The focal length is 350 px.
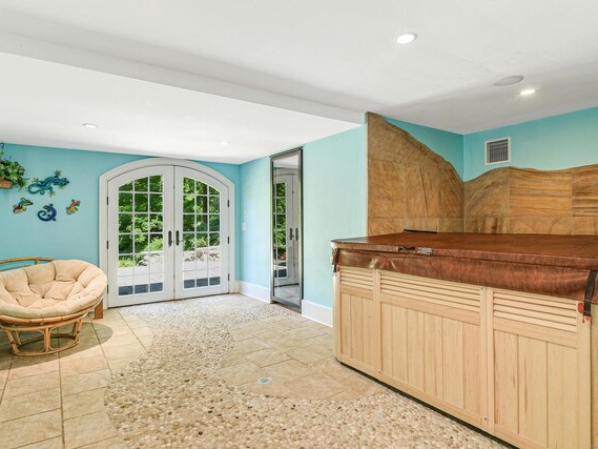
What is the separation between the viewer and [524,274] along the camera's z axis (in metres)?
1.80

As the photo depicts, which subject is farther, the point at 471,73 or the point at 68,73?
the point at 471,73

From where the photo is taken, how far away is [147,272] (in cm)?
521

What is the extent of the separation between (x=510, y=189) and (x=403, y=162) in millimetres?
1419

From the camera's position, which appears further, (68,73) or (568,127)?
(568,127)

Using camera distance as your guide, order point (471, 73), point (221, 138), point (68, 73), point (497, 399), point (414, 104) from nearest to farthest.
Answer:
point (497, 399) → point (68, 73) → point (471, 73) → point (414, 104) → point (221, 138)

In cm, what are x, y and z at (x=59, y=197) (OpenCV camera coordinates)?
(-324, -37, 459)

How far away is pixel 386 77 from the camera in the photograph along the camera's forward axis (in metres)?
2.87

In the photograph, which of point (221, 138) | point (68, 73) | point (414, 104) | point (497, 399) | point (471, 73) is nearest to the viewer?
point (497, 399)

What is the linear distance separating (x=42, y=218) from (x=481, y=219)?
573 cm

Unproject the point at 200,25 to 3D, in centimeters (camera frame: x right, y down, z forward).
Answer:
(-60, -120, 208)

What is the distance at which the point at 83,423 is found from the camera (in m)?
2.13

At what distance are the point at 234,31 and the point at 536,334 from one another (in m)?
2.41

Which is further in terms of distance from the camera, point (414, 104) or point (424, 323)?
point (414, 104)

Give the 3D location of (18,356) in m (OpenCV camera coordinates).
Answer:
(-2.59, 1.22, 3.13)

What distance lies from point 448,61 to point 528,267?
5.47 feet

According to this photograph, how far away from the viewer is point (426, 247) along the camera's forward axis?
226 centimetres

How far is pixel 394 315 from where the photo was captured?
8.27ft

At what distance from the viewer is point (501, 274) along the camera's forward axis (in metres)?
1.89

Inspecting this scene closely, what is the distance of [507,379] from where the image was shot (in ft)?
6.25

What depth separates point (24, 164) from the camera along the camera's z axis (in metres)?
4.36

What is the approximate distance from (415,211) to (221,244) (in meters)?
3.25

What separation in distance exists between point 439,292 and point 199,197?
4322 millimetres
